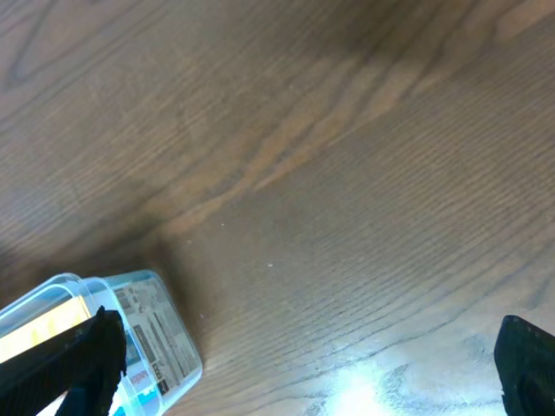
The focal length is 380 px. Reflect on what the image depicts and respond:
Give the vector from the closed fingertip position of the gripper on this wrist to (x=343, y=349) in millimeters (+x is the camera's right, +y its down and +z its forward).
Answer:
(46, 81, 207)

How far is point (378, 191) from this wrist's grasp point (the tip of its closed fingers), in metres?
0.21

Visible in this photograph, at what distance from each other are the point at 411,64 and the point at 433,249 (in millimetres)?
143

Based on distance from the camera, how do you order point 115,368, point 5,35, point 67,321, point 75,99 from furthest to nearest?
point 5,35, point 75,99, point 67,321, point 115,368

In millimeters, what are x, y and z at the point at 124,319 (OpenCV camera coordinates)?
(-113, 83, 288)

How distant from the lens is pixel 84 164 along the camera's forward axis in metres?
0.39

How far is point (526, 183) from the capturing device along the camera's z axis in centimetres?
25.3

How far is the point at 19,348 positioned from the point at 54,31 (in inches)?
11.87

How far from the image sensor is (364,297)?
11.60 inches

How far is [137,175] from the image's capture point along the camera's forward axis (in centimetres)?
36.6

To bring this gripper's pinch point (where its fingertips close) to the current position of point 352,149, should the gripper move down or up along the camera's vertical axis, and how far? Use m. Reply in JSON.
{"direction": "up", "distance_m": 0.081}

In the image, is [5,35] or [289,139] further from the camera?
[5,35]

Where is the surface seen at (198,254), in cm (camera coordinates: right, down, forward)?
(-7.0, 4.2, 34.5)

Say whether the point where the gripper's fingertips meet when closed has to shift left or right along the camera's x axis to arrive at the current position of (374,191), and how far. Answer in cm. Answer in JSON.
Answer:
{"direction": "right", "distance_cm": 6.8}

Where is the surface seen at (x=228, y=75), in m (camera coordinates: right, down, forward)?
(-0.042, -0.115, 0.331)

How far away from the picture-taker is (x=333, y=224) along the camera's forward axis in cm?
30.2

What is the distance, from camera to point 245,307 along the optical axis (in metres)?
0.33

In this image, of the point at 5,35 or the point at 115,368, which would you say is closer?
the point at 115,368

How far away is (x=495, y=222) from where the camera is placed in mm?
260

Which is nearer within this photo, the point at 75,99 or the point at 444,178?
the point at 444,178

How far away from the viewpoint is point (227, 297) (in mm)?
336

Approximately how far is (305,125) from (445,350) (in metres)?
0.21

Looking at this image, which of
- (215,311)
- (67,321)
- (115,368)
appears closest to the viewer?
(115,368)

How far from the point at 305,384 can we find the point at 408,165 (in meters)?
0.20

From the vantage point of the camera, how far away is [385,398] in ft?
0.95

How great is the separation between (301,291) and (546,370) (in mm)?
246

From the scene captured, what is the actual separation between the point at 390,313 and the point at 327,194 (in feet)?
0.35
